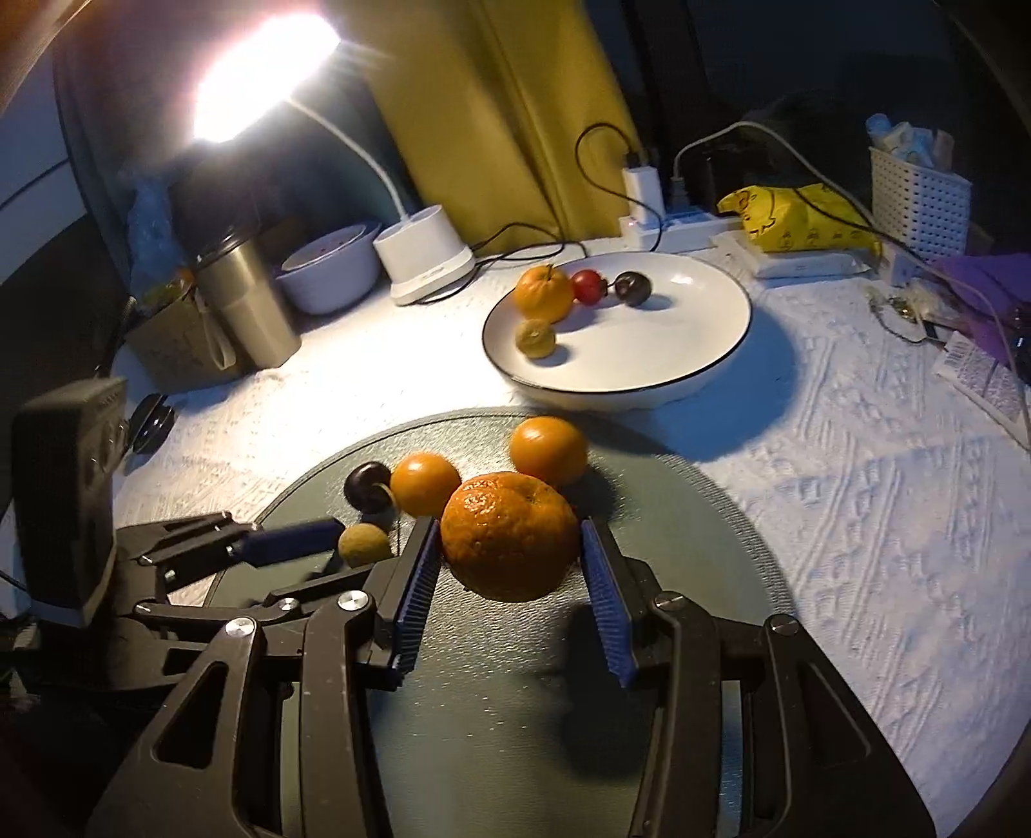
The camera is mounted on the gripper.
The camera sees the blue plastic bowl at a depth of 40 centimetres.
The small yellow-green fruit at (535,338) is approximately 3 centimetres in width.
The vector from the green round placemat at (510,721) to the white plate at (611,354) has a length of 21 centimetres.
